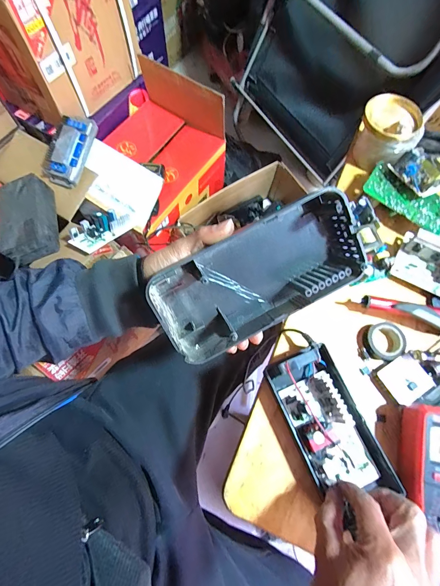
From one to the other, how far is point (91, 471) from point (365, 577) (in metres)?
0.307

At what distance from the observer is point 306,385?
0.375 m

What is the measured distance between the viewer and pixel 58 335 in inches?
12.61

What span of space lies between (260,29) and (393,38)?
40.6 cm

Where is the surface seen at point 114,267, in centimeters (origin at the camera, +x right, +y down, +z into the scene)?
(-12.0, -2.9, 34.4)

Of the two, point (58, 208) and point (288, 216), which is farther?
point (58, 208)

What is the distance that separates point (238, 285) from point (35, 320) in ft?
0.713

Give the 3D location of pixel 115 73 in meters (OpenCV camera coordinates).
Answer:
(-0.284, -0.596, 0.823)

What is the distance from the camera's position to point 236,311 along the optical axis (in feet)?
1.095

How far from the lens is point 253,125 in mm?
1170

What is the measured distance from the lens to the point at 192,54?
4.697 feet

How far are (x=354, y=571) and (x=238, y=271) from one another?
0.270 metres

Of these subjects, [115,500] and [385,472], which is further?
[115,500]

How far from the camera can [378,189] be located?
0.453m

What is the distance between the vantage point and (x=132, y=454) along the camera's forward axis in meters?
0.429

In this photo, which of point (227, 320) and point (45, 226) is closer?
point (227, 320)

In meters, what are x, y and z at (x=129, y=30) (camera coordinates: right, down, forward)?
(-0.238, -0.689, 0.797)

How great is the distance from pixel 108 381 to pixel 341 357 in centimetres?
35.0

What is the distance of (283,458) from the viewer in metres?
0.356

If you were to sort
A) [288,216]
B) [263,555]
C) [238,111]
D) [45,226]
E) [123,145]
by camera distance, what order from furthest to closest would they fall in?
[238,111], [123,145], [45,226], [263,555], [288,216]

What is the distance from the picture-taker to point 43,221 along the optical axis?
69.0cm

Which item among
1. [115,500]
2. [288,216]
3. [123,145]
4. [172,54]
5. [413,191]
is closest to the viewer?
[288,216]

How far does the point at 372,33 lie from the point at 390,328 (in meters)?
0.716
